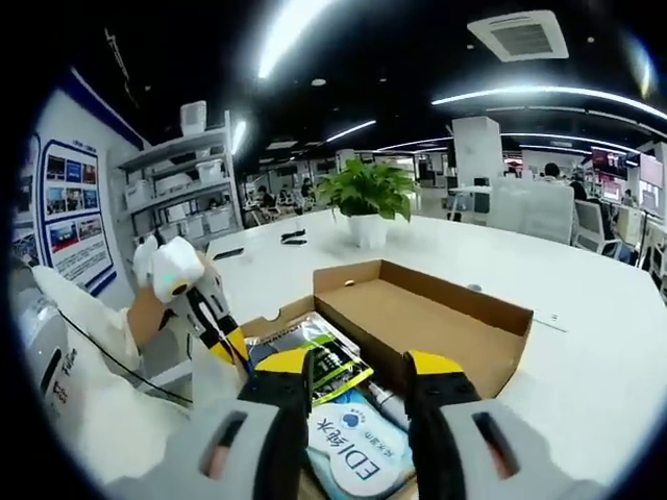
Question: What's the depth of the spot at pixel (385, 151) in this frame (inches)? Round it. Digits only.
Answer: 208

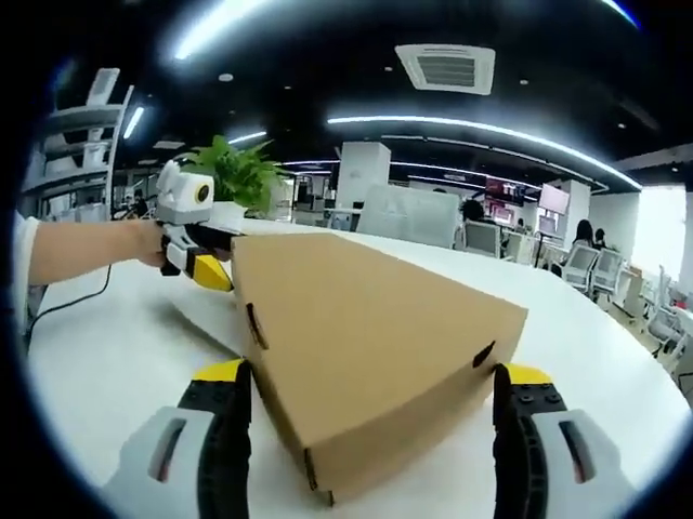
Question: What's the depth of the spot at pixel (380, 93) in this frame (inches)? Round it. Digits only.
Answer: 103

